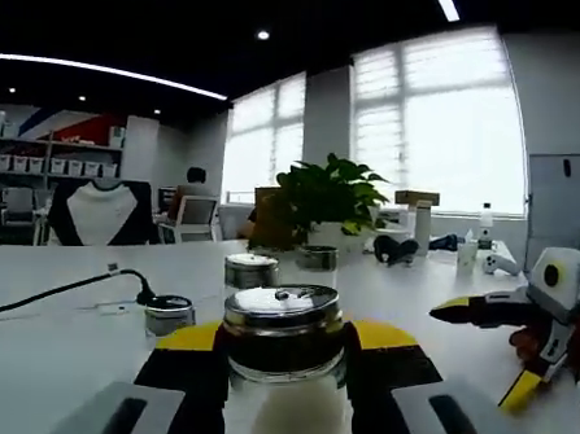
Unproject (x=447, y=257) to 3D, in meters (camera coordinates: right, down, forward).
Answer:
(0.625, 0.167, 0.955)

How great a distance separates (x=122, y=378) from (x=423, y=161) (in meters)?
2.504

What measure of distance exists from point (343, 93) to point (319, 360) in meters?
3.025

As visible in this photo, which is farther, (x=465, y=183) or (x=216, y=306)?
(x=465, y=183)

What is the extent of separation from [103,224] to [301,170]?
79.2cm

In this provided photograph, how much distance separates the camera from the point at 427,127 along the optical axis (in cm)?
214.9

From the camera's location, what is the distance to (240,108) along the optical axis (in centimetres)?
408.0

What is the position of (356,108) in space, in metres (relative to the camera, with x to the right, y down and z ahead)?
(0.702, -1.146, 2.667)

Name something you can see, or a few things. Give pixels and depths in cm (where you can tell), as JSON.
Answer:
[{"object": "black cable", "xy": [9, 306]}, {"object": "potted plant", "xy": [321, 206], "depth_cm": 92.2}, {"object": "white table", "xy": [8, 362]}, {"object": "glass seasoning bottle", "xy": [284, 394]}]

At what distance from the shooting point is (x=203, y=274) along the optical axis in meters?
0.639

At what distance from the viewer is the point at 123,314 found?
335mm

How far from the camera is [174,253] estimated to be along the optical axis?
857 mm

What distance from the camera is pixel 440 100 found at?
2.039m

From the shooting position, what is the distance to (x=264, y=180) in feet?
11.964

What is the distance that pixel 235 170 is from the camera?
4091 mm

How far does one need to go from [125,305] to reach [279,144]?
327.9 centimetres

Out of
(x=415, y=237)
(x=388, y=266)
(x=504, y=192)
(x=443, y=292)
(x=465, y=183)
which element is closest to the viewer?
(x=443, y=292)

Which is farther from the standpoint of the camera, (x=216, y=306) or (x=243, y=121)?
(x=243, y=121)
